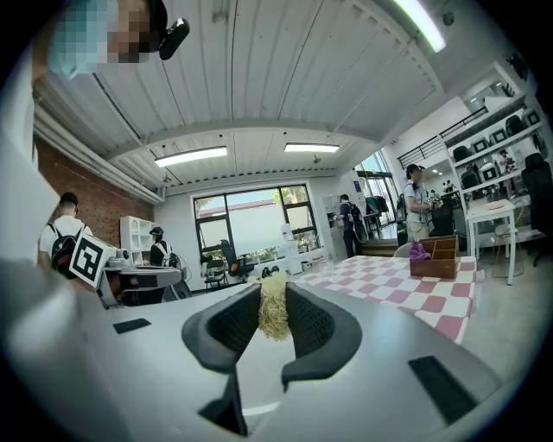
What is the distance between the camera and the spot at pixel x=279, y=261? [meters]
3.385 meters
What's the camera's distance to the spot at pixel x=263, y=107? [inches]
62.3 inches
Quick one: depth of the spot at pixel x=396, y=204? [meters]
4.590 meters
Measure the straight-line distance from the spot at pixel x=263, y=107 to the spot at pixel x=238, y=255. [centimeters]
345.8 centimeters
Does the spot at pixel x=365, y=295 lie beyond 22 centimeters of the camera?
yes
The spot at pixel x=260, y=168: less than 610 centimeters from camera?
yes
